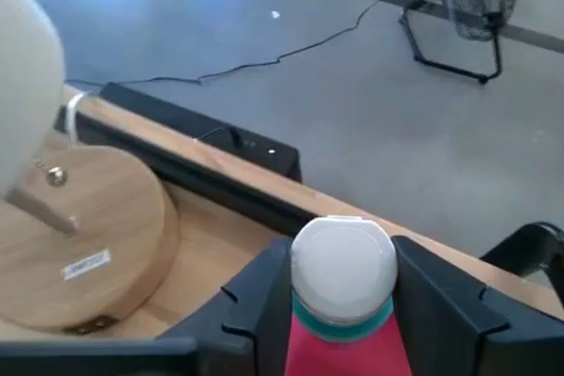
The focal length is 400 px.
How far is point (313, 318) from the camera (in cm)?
9.9
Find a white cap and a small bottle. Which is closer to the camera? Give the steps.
White cap: at (344, 267), depth ≈ 9.3 cm
Small bottle: at (347, 365), depth ≈ 27.0 cm
Comparison: 9.3 < 27.0
Closer to the camera: white cap
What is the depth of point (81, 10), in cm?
172.4
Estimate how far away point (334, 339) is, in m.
0.10
